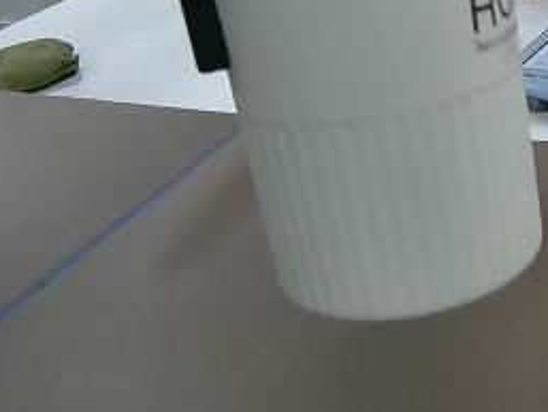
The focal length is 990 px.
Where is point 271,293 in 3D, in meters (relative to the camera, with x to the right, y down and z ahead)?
(0.000, 0.054, 0.635)

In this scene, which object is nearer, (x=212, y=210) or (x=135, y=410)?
(x=135, y=410)

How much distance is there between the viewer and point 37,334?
65.2 centimetres

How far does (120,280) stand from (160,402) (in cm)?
14.0

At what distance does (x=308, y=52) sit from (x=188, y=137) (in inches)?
24.93

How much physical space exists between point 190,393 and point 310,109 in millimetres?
349

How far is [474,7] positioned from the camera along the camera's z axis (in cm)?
23.8

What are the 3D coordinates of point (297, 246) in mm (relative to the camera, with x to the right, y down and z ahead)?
(7, 11, 272)

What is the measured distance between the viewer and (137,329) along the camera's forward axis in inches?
24.90

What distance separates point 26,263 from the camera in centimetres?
73.4

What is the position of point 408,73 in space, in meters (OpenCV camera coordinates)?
(0.032, -0.032, 0.237)

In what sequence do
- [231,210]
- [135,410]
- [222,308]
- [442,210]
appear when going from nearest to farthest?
[442,210] → [135,410] → [222,308] → [231,210]

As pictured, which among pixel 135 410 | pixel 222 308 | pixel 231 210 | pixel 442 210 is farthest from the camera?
pixel 231 210

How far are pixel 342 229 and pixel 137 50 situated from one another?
1210mm

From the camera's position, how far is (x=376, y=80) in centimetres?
23.8

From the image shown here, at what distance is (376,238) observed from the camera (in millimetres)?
257

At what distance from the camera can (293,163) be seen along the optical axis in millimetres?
258

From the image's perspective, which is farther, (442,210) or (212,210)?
(212,210)

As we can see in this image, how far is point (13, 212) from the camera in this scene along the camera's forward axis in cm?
81.0

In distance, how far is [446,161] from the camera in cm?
24.9

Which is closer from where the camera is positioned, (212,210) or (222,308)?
(222,308)

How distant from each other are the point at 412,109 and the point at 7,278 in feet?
1.739

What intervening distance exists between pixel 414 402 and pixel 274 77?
310 millimetres
